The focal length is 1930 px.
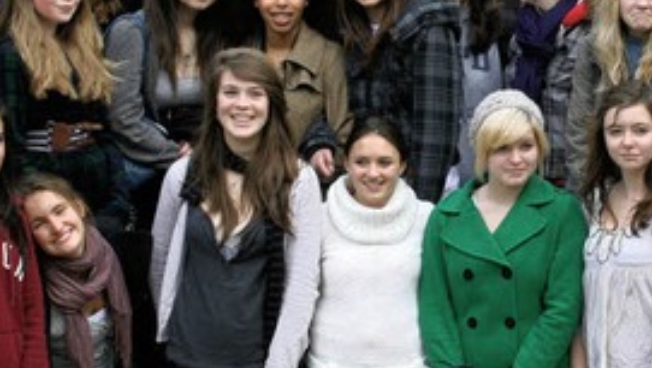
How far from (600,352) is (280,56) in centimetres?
158

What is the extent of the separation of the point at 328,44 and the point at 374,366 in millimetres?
1232

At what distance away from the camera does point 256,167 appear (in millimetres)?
6156

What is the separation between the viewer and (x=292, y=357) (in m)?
6.10

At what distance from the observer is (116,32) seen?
665 cm

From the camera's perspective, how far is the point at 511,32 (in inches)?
274

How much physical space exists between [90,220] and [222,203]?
0.42 meters

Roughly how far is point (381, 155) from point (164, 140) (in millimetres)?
853

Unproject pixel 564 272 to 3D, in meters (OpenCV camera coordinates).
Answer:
(0.75, 0.28, 6.01)

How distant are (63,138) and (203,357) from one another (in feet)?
2.76

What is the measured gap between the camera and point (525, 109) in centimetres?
605

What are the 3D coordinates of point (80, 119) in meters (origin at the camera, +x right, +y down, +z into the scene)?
(-0.79, -0.21, 6.32)

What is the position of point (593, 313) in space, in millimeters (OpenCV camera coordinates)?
(835, 408, 6003)

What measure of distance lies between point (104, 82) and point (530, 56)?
1517mm

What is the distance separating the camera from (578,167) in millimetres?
6367

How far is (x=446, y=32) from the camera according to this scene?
6.55 meters

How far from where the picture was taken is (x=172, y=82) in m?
6.68

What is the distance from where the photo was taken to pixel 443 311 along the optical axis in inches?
241
